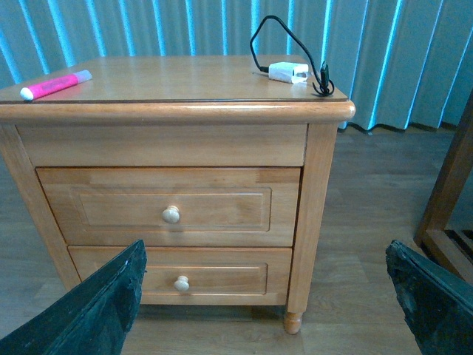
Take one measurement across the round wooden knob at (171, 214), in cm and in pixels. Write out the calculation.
Real span ≈ 2.6 cm
Edge pixels: (165, 221), (178, 208)
Span in pixels = sqrt((178 - 165)^2 + (221 - 208)^2) = 18 px
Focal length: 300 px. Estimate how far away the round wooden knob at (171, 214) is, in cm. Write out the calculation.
Distance from the camera = focal length * real span / span in pixels = 300 * 2.6 / 18 = 43.3 cm
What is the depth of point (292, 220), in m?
0.44
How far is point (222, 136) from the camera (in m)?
0.37
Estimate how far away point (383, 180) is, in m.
1.14
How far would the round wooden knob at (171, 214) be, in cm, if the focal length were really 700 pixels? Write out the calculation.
Distance from the camera = focal length * real span / span in pixels = 700 * 2.6 / 18 = 101.1 cm
